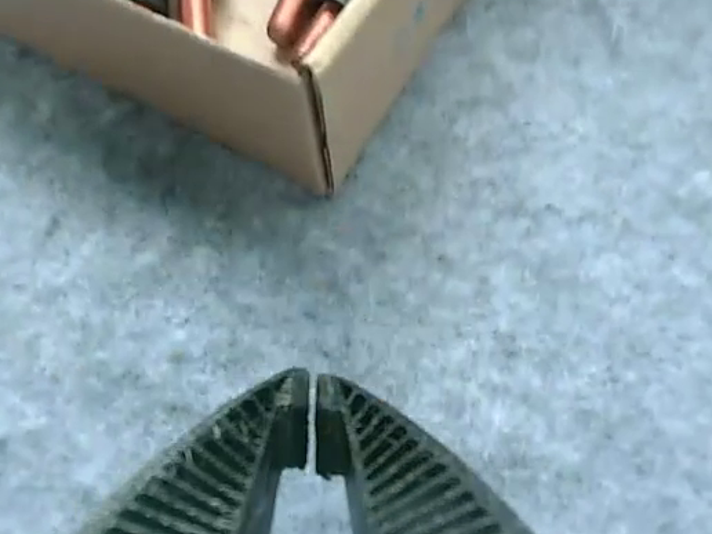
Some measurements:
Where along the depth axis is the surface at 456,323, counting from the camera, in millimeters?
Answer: 164 mm from the camera.
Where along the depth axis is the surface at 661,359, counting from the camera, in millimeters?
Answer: 157 mm from the camera.
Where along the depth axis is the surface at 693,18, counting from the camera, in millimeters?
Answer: 195 mm from the camera.
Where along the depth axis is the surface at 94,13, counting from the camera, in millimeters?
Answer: 157 mm from the camera.
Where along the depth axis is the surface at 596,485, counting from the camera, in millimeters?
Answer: 148 mm from the camera.
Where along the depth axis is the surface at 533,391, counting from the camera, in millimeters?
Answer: 156 mm from the camera.
